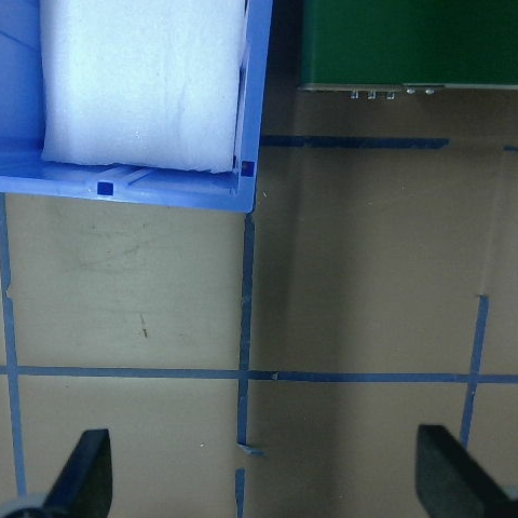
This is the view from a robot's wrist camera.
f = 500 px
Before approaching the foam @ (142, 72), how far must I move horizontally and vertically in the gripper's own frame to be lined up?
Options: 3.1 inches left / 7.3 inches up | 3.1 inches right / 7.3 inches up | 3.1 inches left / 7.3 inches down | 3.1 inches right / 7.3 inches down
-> 3.1 inches left / 7.3 inches up
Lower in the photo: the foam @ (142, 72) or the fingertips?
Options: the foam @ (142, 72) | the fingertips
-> the fingertips
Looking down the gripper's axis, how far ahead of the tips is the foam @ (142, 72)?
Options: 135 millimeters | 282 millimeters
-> 282 millimeters
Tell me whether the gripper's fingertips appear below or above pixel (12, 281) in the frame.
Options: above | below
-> below
